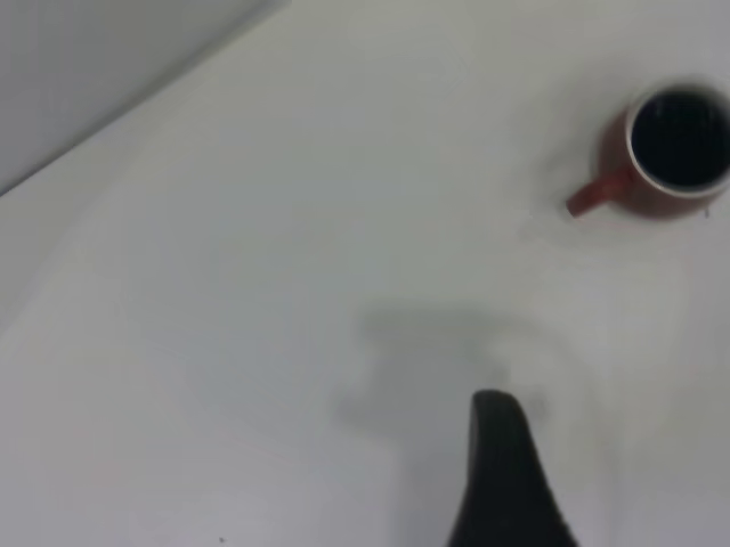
What's the z-distance of the surface at <495, 130> from the camera?
A. 0.576 m
B. 0.355 m
C. 0.936 m
A.

Along the viewing direction, how far away is the surface at <221, 374>?
A. 1.233 m
B. 0.297 m
C. 0.606 m
D. 2.510 m
C.

Let me know the depth of the surface at <460, 90>.
A. 0.582 m
B. 1.182 m
A.

